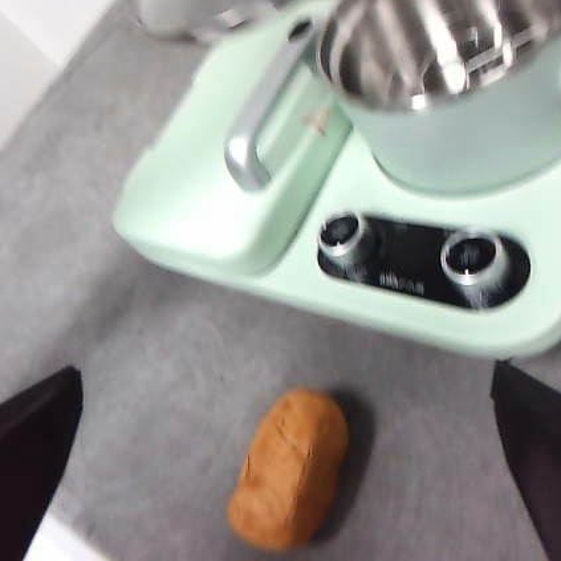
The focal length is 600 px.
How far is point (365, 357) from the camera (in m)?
0.401
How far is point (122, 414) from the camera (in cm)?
48.2
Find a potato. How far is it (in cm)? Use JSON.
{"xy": [283, 498], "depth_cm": 32.9}
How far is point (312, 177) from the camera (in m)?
0.418
